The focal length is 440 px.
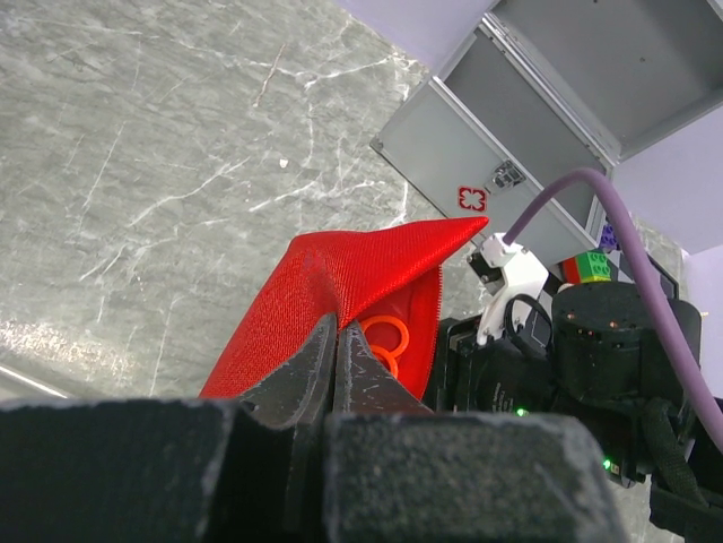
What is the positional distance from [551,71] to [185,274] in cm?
49.2

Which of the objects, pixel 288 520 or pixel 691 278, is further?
pixel 691 278

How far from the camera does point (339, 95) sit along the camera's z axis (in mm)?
515

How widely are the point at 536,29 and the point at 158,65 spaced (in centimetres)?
42.6

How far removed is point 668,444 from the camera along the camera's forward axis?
0.736 ft

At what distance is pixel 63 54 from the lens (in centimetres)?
36.7

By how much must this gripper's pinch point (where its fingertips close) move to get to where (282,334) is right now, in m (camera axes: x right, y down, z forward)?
(-0.024, 0.006, 0.023)

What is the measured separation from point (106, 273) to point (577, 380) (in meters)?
0.330

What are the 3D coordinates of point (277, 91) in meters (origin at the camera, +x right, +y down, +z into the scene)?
(-0.088, -0.195, 0.470)

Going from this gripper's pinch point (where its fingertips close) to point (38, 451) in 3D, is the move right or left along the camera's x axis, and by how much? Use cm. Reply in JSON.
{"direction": "left", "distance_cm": 1.8}

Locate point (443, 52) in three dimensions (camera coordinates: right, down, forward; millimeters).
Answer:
(114, -303, 601)

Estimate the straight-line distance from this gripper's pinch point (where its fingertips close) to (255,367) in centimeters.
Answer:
4.2

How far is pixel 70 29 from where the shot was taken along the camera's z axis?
0.376 metres

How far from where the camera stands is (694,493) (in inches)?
8.44

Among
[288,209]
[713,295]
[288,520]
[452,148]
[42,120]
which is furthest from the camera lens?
[713,295]

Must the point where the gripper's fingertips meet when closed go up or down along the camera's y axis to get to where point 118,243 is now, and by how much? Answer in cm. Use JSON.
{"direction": "up", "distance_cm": 4.1}

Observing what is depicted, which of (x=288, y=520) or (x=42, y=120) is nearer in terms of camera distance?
(x=288, y=520)

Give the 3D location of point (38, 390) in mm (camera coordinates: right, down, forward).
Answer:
(-211, 77, 288)

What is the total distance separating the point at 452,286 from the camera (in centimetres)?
50.9

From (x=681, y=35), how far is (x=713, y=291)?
1.812 feet

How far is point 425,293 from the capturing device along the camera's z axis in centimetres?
21.7

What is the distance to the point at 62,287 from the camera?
313mm

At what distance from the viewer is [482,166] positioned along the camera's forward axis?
461 mm

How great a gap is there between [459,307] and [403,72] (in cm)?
32.3

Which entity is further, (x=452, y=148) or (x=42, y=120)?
(x=452, y=148)

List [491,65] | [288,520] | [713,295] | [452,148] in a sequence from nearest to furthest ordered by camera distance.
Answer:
[288,520] < [452,148] < [491,65] < [713,295]

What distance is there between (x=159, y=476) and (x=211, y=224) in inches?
14.84
